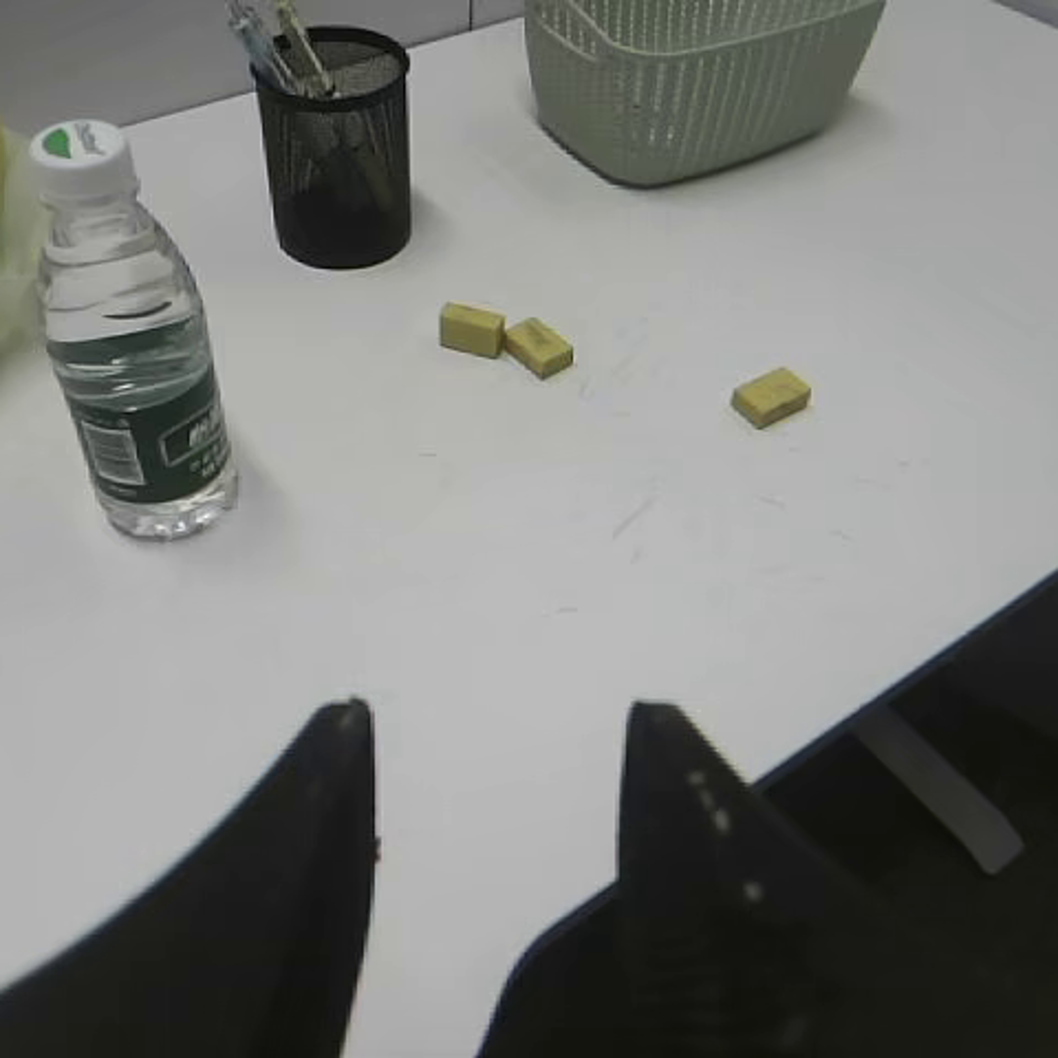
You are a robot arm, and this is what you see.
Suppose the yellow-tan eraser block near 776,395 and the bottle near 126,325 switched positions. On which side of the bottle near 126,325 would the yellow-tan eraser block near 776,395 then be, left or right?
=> left
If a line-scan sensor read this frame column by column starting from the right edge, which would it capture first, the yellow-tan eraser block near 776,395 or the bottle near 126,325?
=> the yellow-tan eraser block
